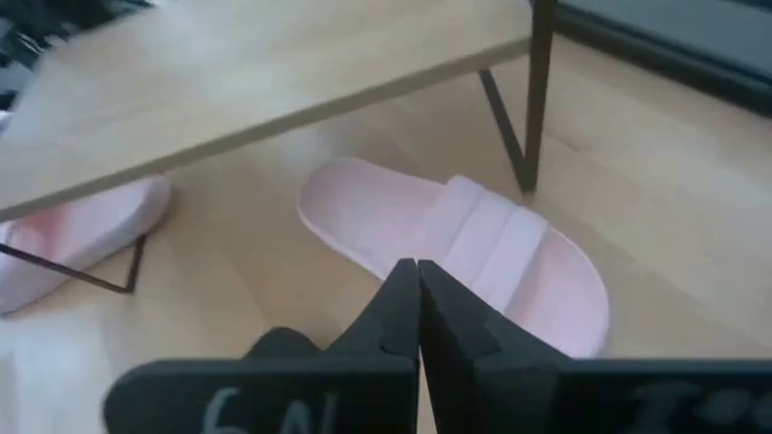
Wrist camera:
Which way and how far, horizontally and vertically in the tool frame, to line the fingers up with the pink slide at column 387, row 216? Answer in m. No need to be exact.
0.01m left / 0.06m down.

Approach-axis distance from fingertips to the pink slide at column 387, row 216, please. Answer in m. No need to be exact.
0.20m.

